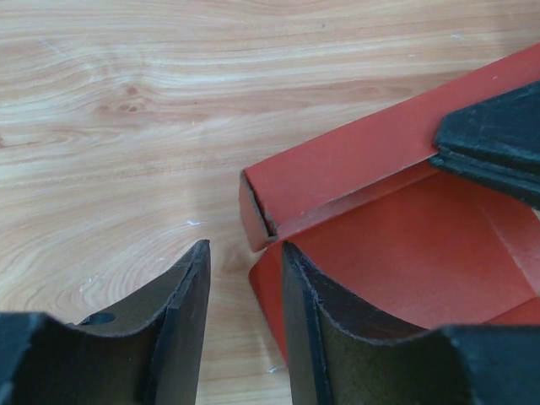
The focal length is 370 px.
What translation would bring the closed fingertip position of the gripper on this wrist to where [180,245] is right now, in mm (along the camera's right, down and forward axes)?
(-37, 4, 44)

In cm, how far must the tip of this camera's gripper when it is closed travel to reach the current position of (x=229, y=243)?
4.9

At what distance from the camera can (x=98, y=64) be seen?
207mm

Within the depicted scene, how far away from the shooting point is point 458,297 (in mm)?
197

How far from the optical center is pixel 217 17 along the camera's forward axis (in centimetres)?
22.1

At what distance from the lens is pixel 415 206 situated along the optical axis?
200 millimetres

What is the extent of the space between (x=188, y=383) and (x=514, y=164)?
4.45 inches

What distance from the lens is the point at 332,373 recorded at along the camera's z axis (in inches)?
2.41

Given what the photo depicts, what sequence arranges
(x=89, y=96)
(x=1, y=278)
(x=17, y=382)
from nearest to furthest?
(x=17, y=382) < (x=1, y=278) < (x=89, y=96)

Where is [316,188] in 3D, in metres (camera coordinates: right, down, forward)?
(0.015, -0.005, 0.121)

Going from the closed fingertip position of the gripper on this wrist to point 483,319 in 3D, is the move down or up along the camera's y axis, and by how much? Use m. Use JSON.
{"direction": "down", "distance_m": 0.042}

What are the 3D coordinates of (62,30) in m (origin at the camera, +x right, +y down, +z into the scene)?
(-0.124, -0.102, 0.209)

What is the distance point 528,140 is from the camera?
0.113 m

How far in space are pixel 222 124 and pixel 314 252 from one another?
0.291 feet

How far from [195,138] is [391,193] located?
112 mm

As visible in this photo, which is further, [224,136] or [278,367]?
[224,136]

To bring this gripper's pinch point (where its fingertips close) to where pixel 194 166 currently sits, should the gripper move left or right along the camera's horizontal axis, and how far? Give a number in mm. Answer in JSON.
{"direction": "left", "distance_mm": 32}

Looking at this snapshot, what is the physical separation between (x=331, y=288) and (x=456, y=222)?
13.2 centimetres

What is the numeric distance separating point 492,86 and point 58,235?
20.5cm

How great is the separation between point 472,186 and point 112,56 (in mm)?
218

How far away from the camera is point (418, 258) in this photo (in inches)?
7.79

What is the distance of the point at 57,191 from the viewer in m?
0.191

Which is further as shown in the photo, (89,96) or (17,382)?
(89,96)

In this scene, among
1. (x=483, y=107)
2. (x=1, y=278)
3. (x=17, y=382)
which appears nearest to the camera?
(x=17, y=382)

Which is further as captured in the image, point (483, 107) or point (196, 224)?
point (196, 224)

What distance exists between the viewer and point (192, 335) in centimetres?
9.6

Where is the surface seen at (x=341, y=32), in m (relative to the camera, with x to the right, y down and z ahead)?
(0.044, -0.105, 0.229)
